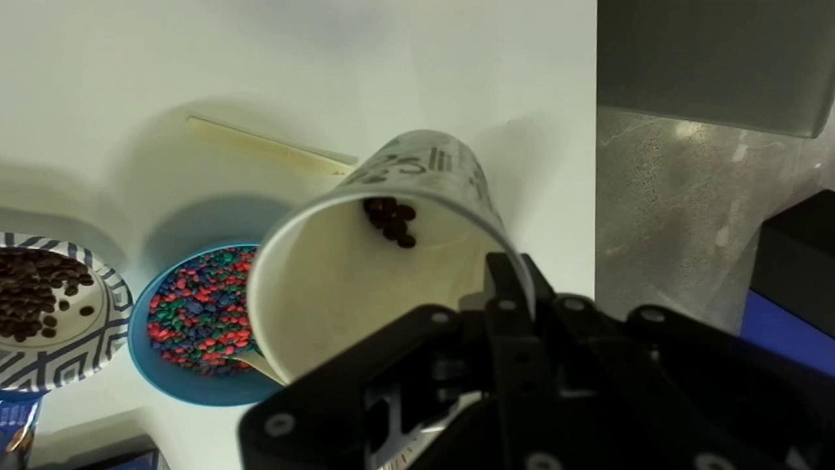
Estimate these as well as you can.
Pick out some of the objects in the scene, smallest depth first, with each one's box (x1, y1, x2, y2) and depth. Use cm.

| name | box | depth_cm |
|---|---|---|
| patterned white bowl | [0, 232, 133, 392] | 42.2 |
| blue snack package | [0, 397, 40, 470] | 42.2 |
| blue bowl | [129, 242, 282, 407] | 46.2 |

